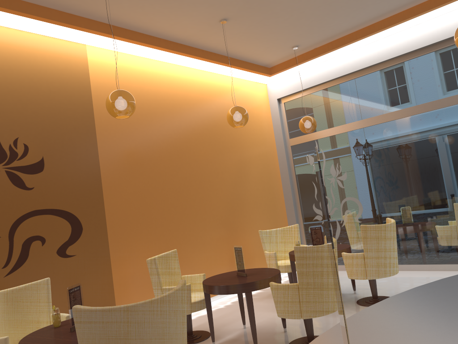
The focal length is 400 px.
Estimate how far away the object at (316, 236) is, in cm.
569.8
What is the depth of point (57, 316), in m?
3.26
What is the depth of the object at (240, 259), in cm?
444.1
